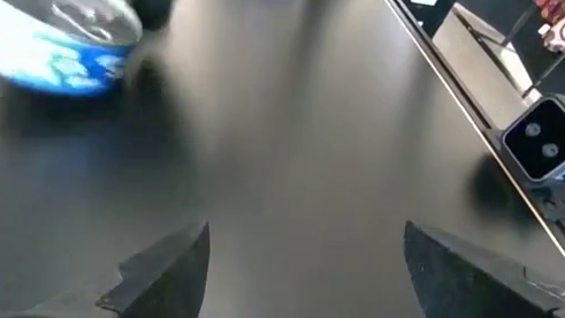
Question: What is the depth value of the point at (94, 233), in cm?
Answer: 15.6 cm

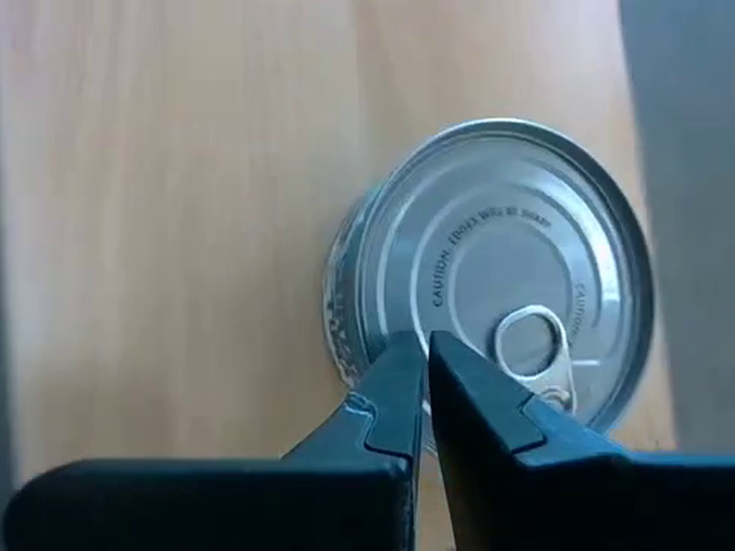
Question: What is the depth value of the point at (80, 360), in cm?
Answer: 11.9 cm

